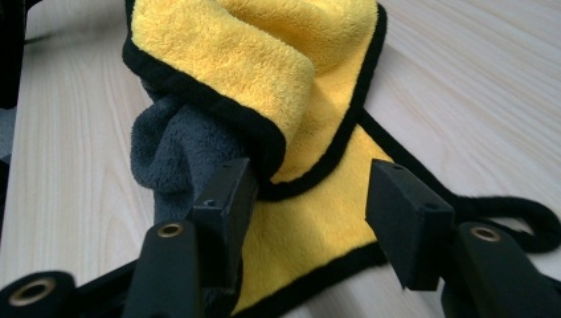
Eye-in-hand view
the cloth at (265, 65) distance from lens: 141 mm
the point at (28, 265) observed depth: 162 mm
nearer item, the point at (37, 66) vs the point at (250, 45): the point at (250, 45)
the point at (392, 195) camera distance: 81 mm
